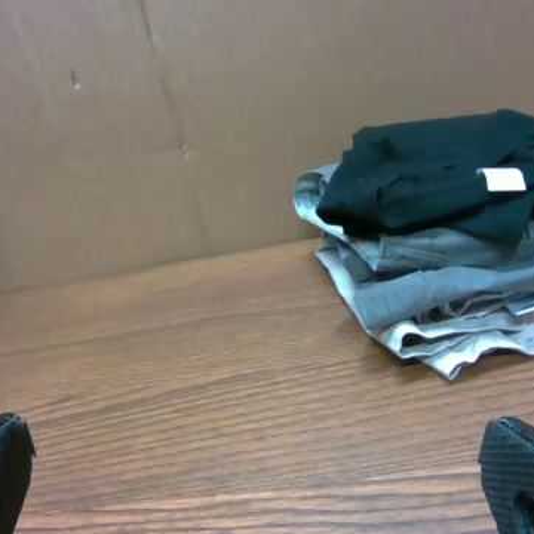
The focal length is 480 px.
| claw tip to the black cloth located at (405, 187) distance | 12.4 inches |
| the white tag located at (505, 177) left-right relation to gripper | right |
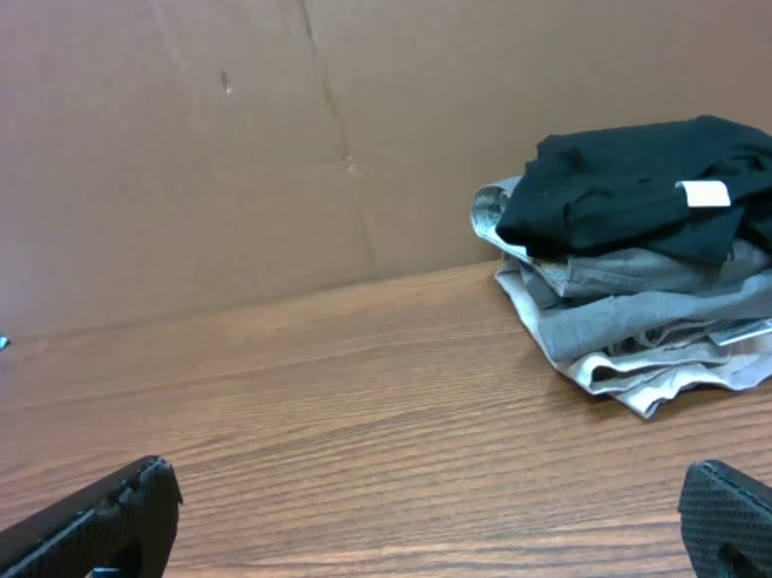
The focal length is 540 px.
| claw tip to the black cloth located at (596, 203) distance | 12.4 inches |
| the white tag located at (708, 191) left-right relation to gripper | right |
